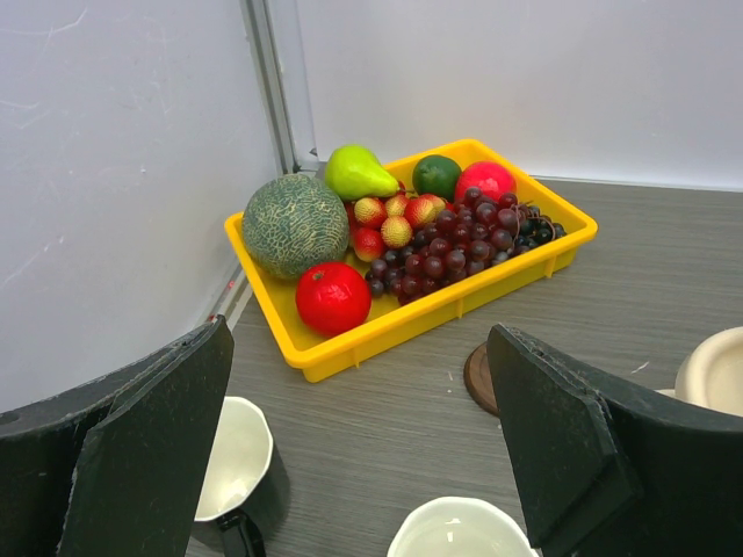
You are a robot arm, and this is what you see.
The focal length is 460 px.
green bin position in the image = green bin not found
the pear depth = 52 cm
the yellow bin at pixel column 441, row 317 lateral position vs fingertips = right by 8 cm
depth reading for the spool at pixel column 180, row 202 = not visible
netted green melon pixel = column 296, row 224
